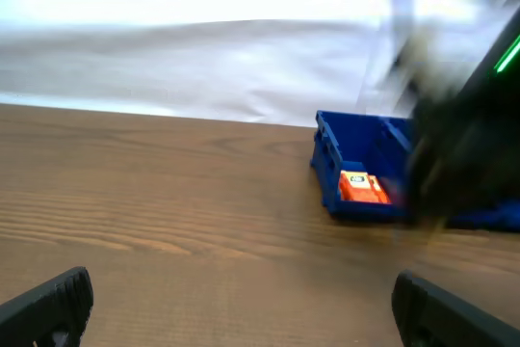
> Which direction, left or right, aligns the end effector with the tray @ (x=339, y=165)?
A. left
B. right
B
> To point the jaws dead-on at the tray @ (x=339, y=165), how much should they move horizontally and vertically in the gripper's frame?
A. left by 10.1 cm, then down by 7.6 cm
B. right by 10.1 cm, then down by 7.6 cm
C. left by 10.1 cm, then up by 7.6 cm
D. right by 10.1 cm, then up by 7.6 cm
B
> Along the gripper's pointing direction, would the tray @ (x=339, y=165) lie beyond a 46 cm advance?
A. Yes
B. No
B
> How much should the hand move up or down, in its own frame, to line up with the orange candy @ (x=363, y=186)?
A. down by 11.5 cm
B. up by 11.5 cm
A
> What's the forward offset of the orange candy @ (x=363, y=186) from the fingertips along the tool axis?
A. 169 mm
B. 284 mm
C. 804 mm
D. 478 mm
B
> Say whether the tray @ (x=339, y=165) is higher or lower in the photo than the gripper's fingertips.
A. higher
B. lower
A
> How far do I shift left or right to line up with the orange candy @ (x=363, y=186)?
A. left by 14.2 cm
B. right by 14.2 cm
B
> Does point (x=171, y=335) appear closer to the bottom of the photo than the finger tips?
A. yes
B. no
A
